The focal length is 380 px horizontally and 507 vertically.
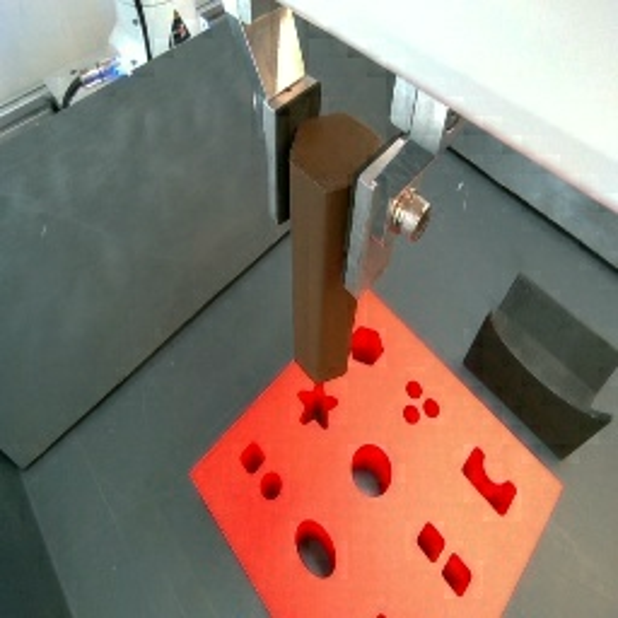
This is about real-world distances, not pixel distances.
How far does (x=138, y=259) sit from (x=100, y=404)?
127 mm

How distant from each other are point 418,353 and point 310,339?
0.231 m

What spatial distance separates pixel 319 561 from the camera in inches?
13.27

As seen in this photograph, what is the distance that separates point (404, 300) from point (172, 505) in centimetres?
31.5

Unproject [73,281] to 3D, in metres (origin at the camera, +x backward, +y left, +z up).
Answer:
(-0.389, 0.236, 0.024)

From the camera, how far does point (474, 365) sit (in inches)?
16.52

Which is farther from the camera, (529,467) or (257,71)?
(529,467)

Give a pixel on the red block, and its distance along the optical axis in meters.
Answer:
(401, 484), 0.325 meters

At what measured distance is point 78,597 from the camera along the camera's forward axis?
1.085ft

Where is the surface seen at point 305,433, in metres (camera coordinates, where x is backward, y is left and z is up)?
(-0.345, -0.003, -0.083)

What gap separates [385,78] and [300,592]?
51.9 cm

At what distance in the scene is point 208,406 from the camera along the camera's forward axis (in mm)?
411

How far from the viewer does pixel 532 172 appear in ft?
1.883

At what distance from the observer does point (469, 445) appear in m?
0.340

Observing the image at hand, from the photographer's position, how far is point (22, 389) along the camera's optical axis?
371 millimetres

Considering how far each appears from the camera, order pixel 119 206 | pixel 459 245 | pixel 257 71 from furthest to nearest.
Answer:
pixel 459 245, pixel 119 206, pixel 257 71

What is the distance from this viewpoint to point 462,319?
46.0 cm

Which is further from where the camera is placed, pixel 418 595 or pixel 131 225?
pixel 131 225
